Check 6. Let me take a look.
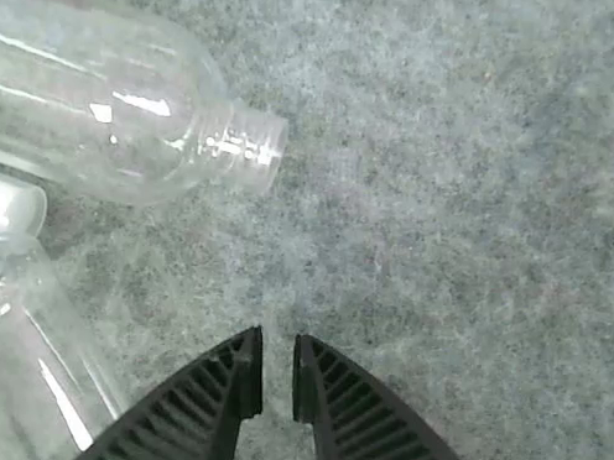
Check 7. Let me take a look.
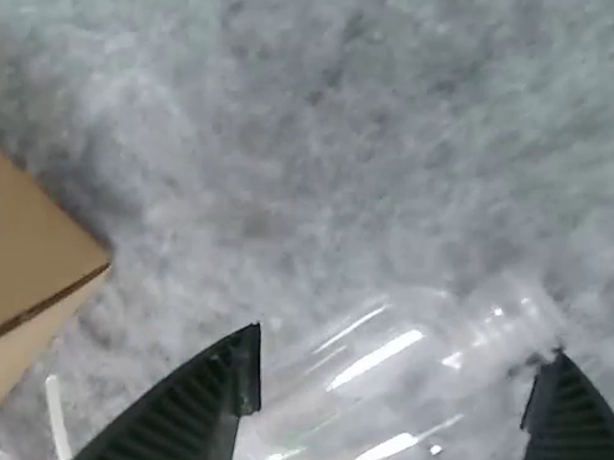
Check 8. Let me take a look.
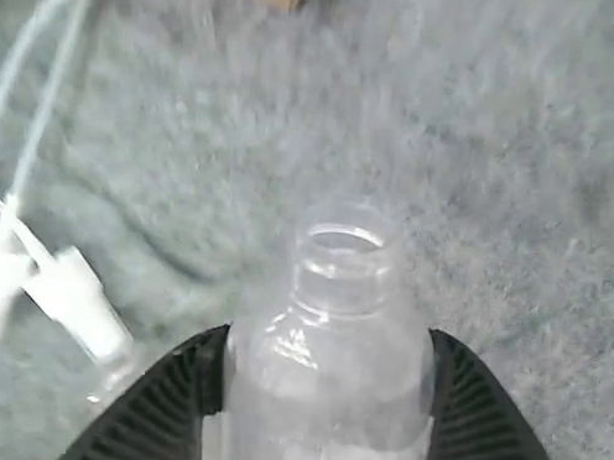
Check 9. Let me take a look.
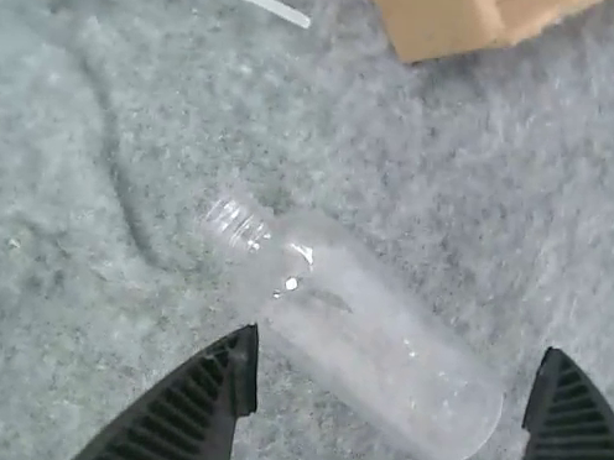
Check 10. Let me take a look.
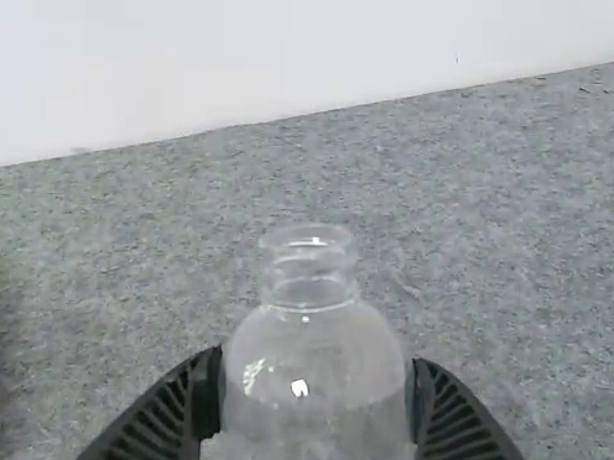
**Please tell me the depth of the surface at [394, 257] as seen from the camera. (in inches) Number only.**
13.8

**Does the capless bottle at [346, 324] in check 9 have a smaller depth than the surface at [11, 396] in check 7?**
no

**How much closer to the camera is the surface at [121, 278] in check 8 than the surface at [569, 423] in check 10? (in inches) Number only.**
1.6

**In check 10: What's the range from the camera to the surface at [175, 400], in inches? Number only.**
4.2

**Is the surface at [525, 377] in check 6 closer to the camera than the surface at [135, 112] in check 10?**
yes

